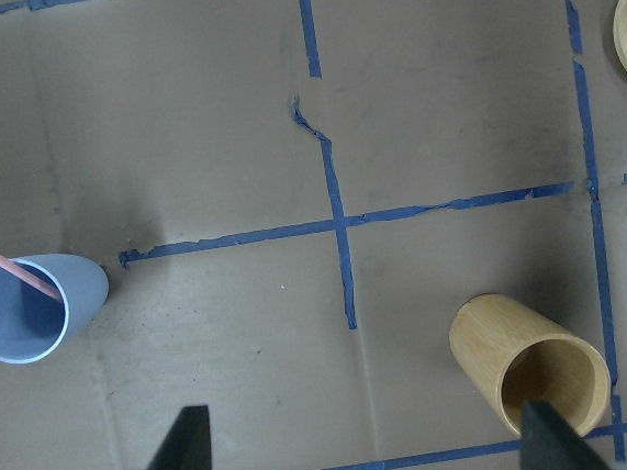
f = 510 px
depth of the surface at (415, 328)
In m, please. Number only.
0.478
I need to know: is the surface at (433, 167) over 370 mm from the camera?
yes
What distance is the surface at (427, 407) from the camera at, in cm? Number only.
48.6
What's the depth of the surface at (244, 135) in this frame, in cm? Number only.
46.5
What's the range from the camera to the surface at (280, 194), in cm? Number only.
46.9
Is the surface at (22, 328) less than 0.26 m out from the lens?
no
